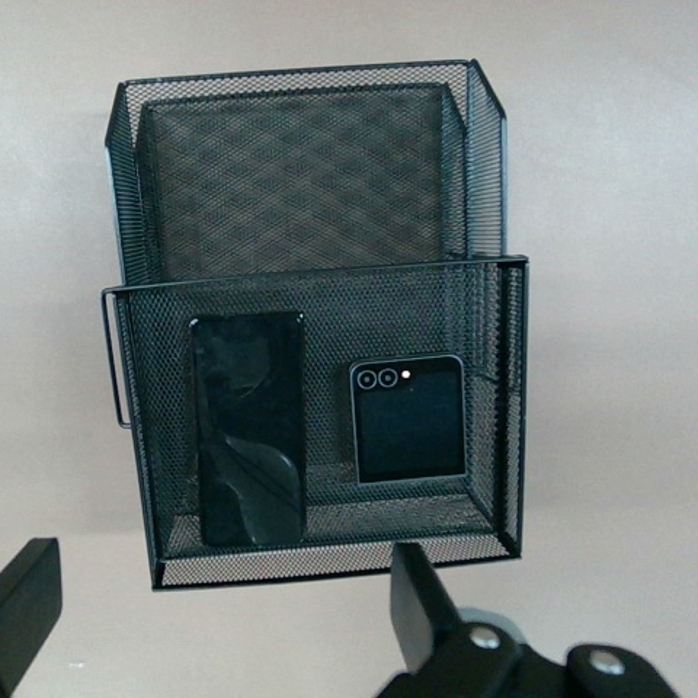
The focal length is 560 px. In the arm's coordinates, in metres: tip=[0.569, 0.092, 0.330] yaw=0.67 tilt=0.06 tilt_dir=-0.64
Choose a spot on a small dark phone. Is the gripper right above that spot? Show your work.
Small dark phone: at (246, 355)
Spot straight below the gripper: (243, 394)
Offset right in the image ≈ 0.003 m
Offset up in the image ≈ 0.025 m
Image right, in the arm's axes = (cos(yaw), sin(yaw)) = (cos(0.67), sin(0.67)) = (0.784, 0.621)
Image up, in the arm's axes = (-sin(yaw), cos(yaw)) = (-0.621, 0.784)
Move = offset right × image right + offset up × image up = 0.003 × (0.784, 0.621) + 0.025 × (-0.621, 0.784) = (-0.013, 0.021) m
Goal = tip + move = (0.569, 0.092) + (-0.013, 0.021) = (0.556, 0.113) m
Length of the move = √((-0.013)² + 0.021²) = 0.025 m
Lined up (within 0.02 m)? 0.025 ≥ 0.02, so no
